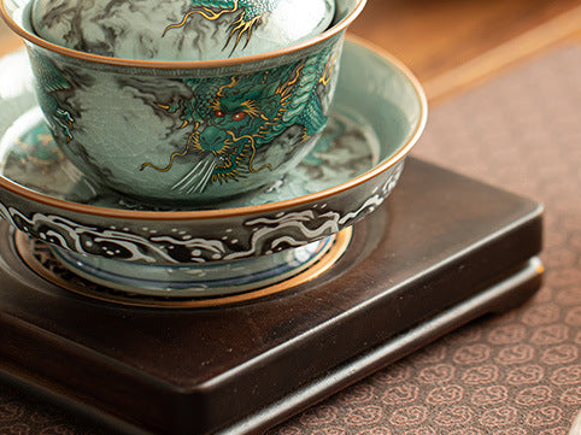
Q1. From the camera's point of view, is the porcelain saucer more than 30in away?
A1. Nope.

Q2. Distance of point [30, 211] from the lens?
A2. ~21.1in.

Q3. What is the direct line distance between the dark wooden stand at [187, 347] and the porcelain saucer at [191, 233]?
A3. ~1.2in.

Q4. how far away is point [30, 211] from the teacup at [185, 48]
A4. ~2.5in.

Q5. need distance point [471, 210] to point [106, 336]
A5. ~4.8in.

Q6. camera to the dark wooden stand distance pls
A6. ~20.7in.

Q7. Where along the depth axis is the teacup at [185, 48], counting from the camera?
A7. ~20.4in.

